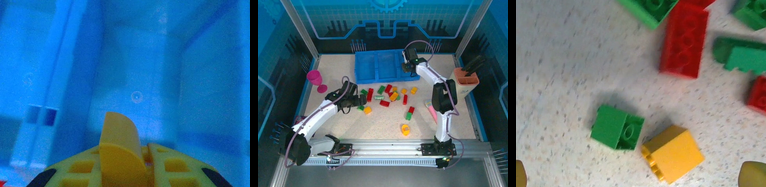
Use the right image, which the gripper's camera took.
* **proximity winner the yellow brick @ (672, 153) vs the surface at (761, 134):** yellow brick @ (672, 153)
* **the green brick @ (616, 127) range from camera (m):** 0.178
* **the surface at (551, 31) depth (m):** 0.191
